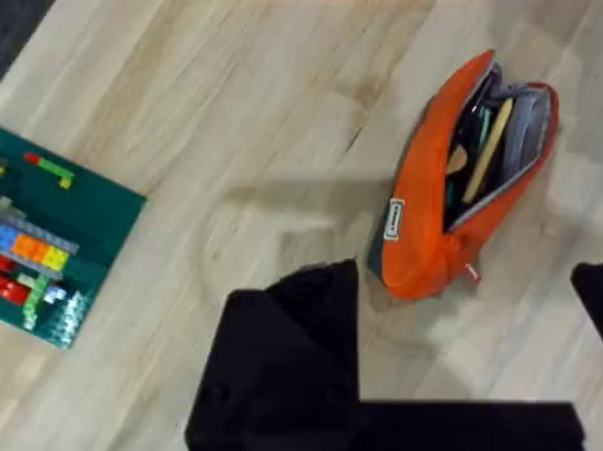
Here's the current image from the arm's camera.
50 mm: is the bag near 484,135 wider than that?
Yes
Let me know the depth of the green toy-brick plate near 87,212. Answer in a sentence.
The depth is 446 mm.
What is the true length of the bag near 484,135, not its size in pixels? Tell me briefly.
Around 224 mm long.
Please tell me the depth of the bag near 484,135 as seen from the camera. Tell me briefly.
Estimated at 444 mm.
